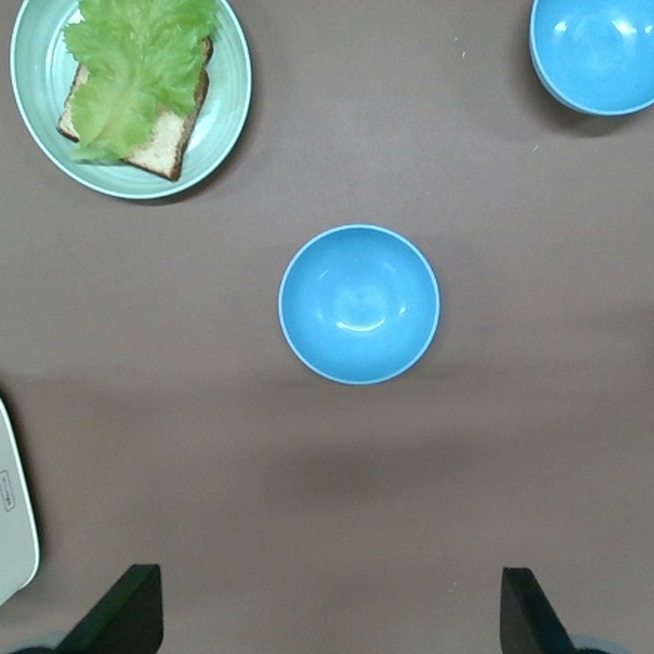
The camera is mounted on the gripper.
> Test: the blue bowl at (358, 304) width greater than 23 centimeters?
no
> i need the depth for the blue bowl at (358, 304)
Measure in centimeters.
approx. 51.8 centimeters
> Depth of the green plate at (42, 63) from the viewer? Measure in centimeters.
approx. 48.4 centimeters
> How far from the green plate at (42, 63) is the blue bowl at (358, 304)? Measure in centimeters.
approx. 33.7 centimeters
